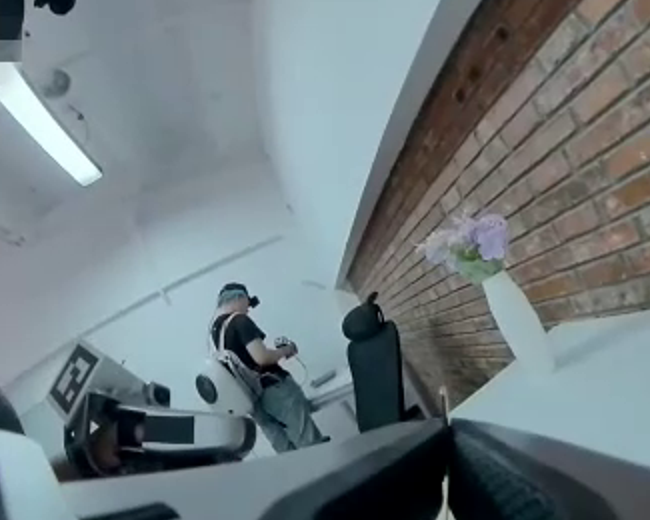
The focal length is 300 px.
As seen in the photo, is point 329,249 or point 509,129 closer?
point 509,129

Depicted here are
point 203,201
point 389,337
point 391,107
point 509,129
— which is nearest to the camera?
point 509,129

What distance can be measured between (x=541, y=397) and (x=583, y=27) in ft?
2.096

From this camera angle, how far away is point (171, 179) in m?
3.268

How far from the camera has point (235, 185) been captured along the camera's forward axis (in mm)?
3292

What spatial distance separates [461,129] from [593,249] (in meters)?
0.457

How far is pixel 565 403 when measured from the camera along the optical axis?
0.317 m

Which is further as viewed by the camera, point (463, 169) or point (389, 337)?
point (389, 337)

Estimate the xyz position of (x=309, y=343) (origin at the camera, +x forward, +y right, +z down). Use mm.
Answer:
(2866, -170, 765)

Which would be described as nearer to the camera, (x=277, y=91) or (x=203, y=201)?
(x=277, y=91)

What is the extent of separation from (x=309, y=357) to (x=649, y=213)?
9.177 feet

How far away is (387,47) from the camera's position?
2.085 ft

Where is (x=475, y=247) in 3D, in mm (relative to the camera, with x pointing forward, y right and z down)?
(451, 241, -24)

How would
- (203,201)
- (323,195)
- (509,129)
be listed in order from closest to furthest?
1. (509,129)
2. (323,195)
3. (203,201)

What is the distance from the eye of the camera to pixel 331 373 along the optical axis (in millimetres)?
2410

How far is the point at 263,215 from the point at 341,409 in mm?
2004

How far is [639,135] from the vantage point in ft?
0.909

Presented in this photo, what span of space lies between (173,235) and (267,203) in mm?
981

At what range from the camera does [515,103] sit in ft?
1.647

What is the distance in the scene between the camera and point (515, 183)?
0.586 meters

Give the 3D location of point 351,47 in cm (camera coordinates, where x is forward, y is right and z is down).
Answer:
(80.5, 3.3, -61.8)

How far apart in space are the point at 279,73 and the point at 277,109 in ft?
1.297

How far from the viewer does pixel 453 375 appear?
57.18 inches
